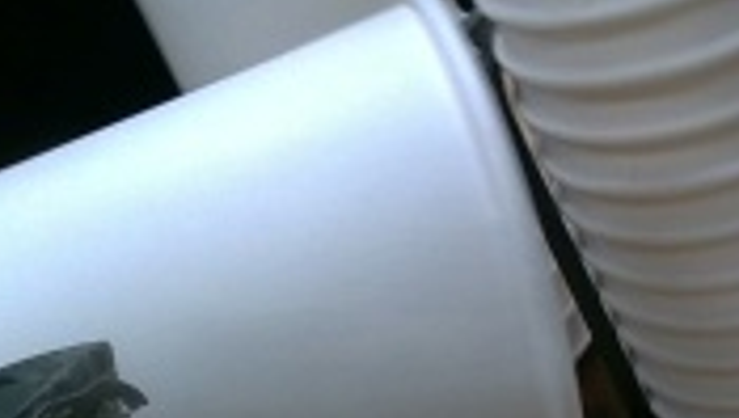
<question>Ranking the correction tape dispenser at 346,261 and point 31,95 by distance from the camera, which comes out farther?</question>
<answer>not in the image</answer>
<question>Point to any cup, then give the depth in inches.</question>
<answer>204,344, 6.0 in</answer>
